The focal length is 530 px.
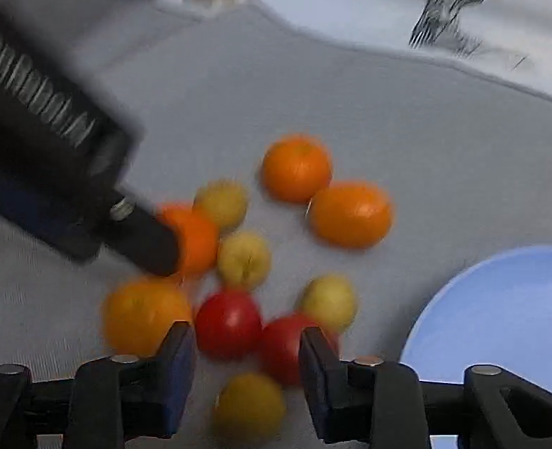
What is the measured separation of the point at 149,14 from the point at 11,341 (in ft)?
1.12

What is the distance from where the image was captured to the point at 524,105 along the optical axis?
15.42 inches

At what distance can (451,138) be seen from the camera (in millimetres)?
358

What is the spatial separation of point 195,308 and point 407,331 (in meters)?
0.10

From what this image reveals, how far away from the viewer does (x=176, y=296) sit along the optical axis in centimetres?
21.5

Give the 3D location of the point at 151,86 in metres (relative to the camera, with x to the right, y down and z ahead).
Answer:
(-0.092, -0.102, 0.376)

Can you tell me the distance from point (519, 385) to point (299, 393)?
150 mm

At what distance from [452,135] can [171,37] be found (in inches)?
9.42

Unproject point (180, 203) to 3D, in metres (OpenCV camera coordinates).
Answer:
(-0.055, -0.012, 0.302)

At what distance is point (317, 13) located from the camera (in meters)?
0.47

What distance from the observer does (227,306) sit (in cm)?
22.4

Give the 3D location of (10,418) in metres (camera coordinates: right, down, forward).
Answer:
(-0.042, 0.031, 0.073)

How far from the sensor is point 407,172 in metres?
0.33

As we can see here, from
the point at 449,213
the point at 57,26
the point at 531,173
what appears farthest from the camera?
the point at 57,26

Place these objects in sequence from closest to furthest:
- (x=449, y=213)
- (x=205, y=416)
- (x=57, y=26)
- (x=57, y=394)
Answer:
(x=57, y=394) < (x=205, y=416) < (x=449, y=213) < (x=57, y=26)

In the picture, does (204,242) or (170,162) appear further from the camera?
(170,162)

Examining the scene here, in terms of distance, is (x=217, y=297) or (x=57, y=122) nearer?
(x=57, y=122)

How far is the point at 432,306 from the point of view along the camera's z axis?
22.6cm

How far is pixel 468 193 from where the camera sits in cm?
32.1

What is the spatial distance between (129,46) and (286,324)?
302 mm

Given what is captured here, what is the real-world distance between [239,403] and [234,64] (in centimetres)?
28.3

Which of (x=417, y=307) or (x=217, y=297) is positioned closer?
(x=217, y=297)

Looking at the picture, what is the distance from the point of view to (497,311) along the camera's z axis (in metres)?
0.25
